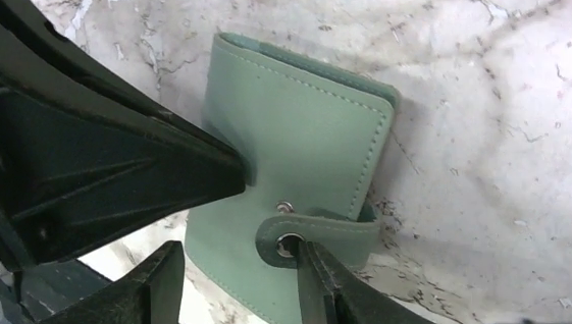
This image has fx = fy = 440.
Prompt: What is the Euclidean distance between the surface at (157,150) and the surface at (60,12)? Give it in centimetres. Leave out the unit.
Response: 14.3

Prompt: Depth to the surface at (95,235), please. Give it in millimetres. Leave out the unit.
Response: 151

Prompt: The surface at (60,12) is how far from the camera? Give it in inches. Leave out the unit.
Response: 9.3

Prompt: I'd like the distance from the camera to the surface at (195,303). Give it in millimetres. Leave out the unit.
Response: 240

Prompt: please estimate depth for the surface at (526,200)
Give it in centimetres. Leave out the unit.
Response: 13.7

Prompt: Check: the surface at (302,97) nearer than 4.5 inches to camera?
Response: No.

